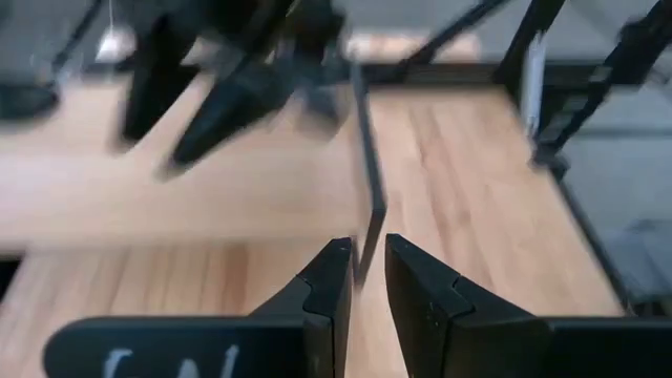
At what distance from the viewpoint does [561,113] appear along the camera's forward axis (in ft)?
2.230

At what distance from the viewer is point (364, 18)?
2.432m

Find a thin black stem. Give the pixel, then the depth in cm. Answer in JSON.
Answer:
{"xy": [377, 192], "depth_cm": 26.1}

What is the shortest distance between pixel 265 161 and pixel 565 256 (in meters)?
0.402

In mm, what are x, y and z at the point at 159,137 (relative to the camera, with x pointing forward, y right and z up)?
(325, -173, 53)

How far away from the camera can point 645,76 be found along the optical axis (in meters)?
0.634

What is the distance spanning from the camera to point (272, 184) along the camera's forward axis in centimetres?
30.0

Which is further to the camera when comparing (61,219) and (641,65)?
(641,65)

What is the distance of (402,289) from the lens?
86mm

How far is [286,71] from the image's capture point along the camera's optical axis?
190mm

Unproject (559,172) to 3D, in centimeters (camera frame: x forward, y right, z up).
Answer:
(52.4, 34.3, 3.1)

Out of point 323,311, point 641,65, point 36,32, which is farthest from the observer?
point 36,32

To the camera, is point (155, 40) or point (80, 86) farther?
point (80, 86)

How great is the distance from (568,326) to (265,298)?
1.254 feet

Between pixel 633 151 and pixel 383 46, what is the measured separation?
68.48 inches

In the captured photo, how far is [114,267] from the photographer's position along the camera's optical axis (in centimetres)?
39.6

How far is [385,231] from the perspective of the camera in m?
0.444

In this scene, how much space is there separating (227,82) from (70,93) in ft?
0.904
